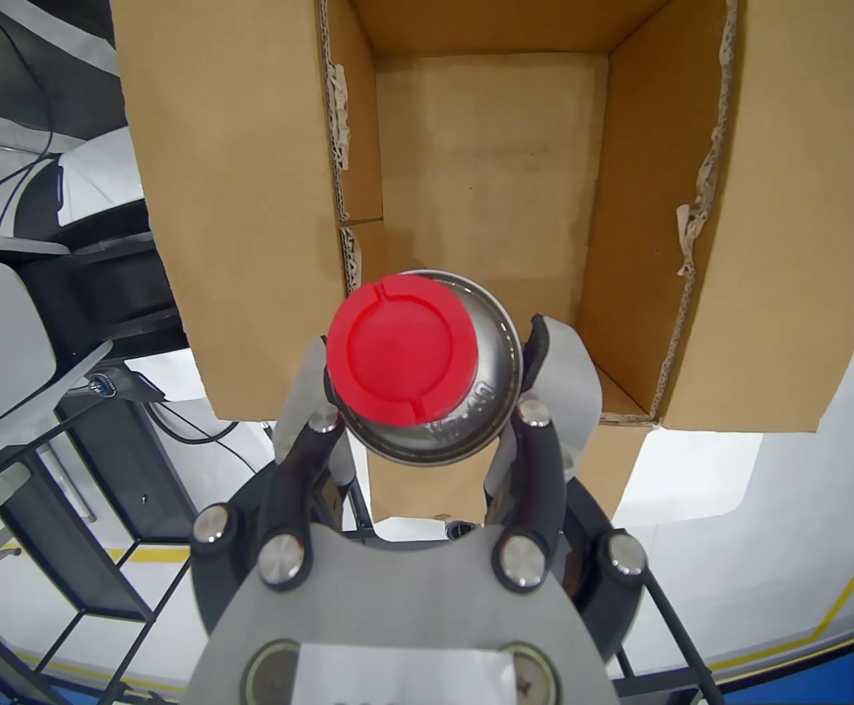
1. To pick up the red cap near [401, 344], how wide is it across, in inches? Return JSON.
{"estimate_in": 1.5}
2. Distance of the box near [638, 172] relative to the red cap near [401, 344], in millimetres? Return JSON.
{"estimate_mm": 288}
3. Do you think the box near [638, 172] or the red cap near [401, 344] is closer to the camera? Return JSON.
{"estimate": "red cap"}
